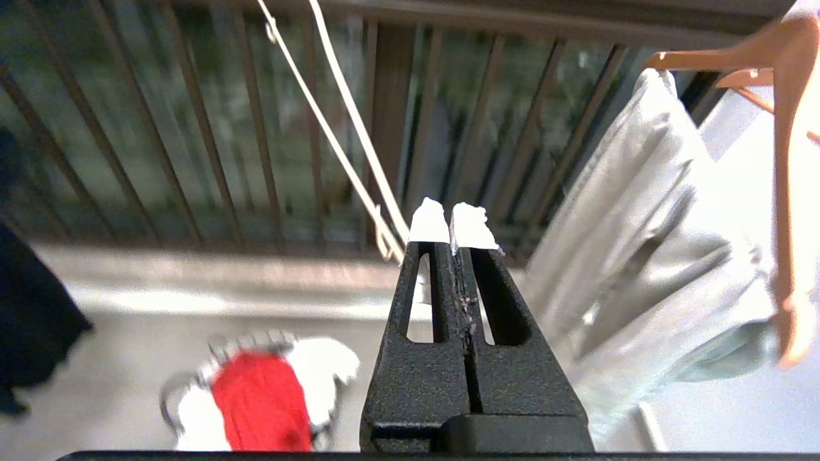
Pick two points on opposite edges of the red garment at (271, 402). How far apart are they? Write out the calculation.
Real span ≈ 19.5 cm
Edge pixels: (222, 412), (304, 396)
Span in the image = √((304 - 222)² + (412 - 396)²) = 84 px
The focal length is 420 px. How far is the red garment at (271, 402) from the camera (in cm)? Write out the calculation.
Depth = focal length × real span / span in the image = 420 × 19.5 / 84 = 97.5 cm
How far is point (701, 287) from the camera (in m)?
0.403
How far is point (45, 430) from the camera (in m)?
1.265
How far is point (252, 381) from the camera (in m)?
1.043
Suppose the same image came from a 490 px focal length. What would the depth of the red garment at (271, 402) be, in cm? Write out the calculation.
Depth = focal length × real span / span in the image = 490 × 19.5 / 84 = 113.8 cm
